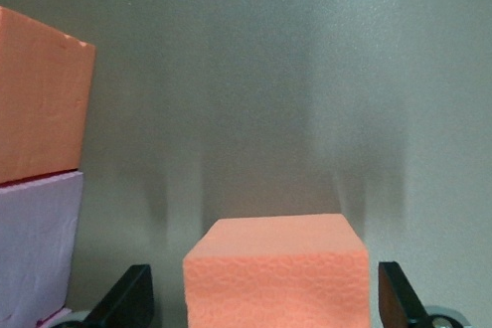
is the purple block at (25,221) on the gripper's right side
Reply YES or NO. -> NO
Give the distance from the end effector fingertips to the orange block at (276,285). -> ~0.042 metres
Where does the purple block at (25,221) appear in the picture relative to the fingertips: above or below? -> above
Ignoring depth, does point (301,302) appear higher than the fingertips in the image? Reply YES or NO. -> NO
